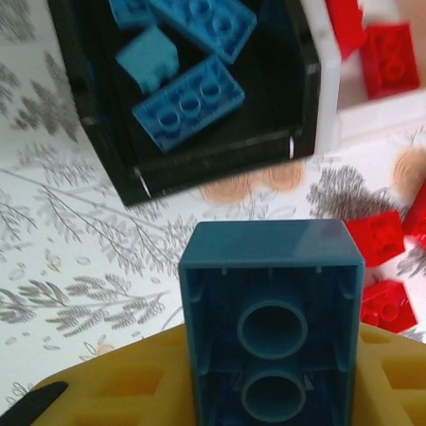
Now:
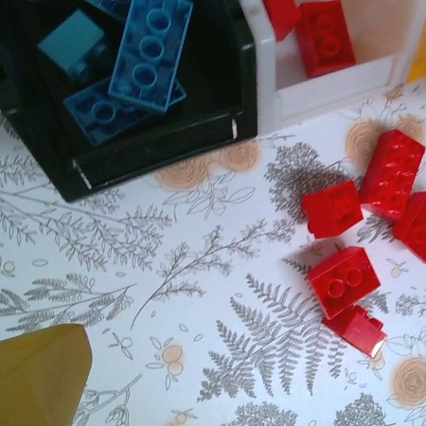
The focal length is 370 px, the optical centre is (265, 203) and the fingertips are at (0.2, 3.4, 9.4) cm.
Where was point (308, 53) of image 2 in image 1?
[371, 75]
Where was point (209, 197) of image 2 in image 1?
[249, 213]
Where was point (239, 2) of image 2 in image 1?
[307, 24]
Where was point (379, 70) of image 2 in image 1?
out of view
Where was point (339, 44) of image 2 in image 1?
[404, 68]
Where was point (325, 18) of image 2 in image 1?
[391, 41]
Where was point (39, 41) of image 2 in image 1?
[116, 54]
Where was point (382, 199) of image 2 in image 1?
out of view
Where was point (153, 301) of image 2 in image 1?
[184, 311]
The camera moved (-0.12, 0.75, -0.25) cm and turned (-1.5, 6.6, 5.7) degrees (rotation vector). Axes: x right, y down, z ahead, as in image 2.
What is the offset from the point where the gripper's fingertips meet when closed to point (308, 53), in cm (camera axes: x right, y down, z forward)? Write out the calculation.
Same point in image 1: (371, 75)
Lens distortion: small
Without the rotation = (371, 75) rotated by (1.5, -6.6, -5.7) degrees = (314, 60)
Parallax in y = 60 - 53 = 7 px, too small to triangulate
Depth ≈ 26.5 cm
Right of the camera = (x - centre x) * depth / focal length = (308 - 265) * 26.5 / 370 = 3.1 cm
Down from the camera = (y - centre y) * depth / focal length = (53 - 203) * 26.5 / 370 = -10.7 cm
Offset = (right, down, depth) - fingertips = (3.1, -10.7, 26.5) - (0.2, 3.4, 9.4) = (2.9, -14.1, 17.1) cm
Between the fingers? no
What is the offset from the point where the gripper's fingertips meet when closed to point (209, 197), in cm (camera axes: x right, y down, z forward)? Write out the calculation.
Same point in image 1: (249, 213)
Lens distortion: small, but the shift is too small to rely on once the turn is undone
Depth ≈ 25.7 cm
Right of the camera = (x - centre x) * depth / focal length = (209 - 265) * 25.7 / 370 = -3.9 cm
Down from the camera = (y - centre y) * depth / focal length = (197 - 203) * 25.7 / 370 = -0.4 cm
Offset = (right, down, depth) - fingertips = (-3.9, -0.4, 25.7) - (0.2, 3.4, 9.4) = (-4.1, -3.8, 16.3) cm
Between the fingers? no
